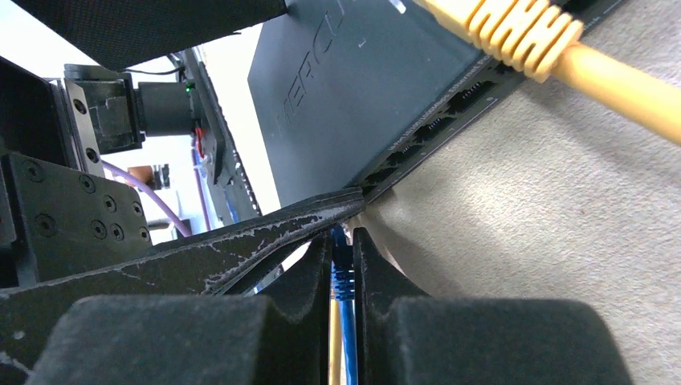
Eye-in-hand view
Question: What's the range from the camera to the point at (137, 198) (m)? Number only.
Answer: 0.134

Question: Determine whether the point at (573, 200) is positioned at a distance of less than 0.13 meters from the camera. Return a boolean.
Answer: True

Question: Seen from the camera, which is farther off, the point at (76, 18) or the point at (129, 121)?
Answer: point at (129, 121)

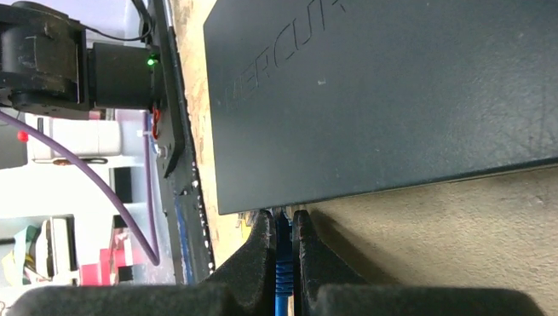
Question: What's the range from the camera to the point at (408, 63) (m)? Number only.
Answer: 0.074

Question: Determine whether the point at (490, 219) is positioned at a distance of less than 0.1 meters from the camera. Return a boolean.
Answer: True

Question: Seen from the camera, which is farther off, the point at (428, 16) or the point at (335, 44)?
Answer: point at (335, 44)

